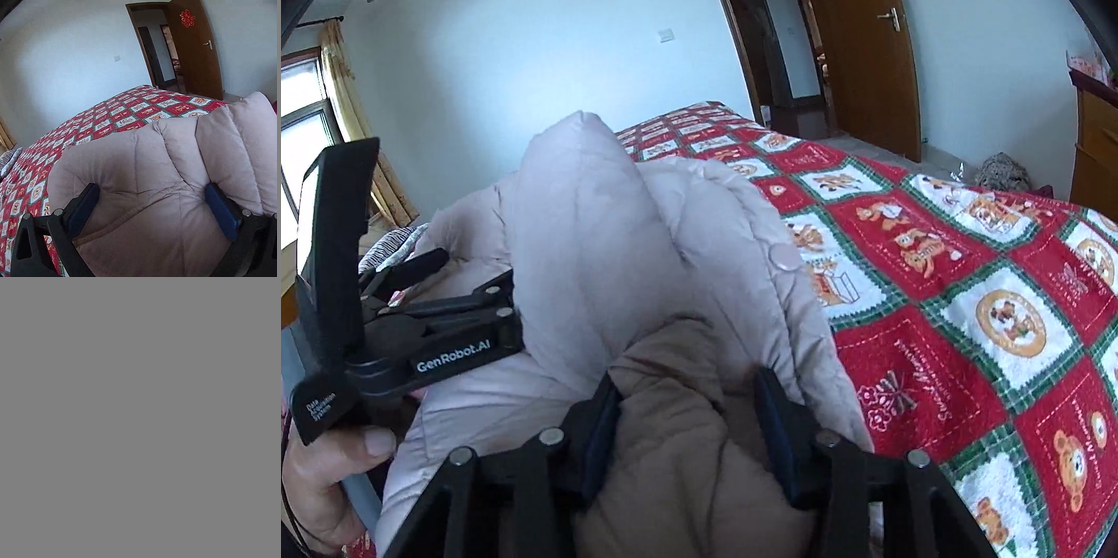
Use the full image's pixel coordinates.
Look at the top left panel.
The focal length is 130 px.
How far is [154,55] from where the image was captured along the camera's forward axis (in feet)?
11.039

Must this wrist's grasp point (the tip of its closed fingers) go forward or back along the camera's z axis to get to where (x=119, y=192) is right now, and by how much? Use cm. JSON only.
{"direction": "back", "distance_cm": 2.5}

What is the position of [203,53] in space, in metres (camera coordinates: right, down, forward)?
(0.980, -1.375, 1.584)

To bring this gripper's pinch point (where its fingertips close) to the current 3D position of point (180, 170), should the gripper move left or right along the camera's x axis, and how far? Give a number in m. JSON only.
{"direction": "right", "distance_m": 0.021}

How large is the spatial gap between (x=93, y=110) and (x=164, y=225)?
103.2 cm

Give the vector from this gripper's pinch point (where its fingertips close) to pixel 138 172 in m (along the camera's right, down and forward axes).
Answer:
(-0.013, -0.016, -0.024)

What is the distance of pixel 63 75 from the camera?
5.330ft

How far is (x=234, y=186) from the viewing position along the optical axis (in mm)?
65

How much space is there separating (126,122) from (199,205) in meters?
0.456

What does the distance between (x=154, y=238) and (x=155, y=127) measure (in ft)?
0.292

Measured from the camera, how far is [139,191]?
98mm

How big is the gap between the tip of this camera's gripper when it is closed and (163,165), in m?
0.033

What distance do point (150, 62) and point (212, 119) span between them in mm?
4006

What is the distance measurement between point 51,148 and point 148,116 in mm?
566

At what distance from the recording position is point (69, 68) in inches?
63.42

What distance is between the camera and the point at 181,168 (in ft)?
0.325

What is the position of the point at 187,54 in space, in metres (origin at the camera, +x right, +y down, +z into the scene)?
(0.847, -1.548, 1.911)

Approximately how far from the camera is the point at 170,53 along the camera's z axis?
3525 millimetres

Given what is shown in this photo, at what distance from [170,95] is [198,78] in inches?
75.00

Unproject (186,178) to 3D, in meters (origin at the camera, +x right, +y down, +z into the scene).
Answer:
(0.038, 0.032, 0.096)

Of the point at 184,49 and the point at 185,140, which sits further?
the point at 184,49

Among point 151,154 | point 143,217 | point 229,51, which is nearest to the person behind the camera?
point 143,217

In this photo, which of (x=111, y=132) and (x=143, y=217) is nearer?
(x=143, y=217)

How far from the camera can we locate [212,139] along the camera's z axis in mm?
88

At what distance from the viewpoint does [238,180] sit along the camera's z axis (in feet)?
0.210

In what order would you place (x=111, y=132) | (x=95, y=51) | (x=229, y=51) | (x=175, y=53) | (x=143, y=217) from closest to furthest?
(x=143, y=217), (x=111, y=132), (x=229, y=51), (x=95, y=51), (x=175, y=53)

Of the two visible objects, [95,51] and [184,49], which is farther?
[184,49]
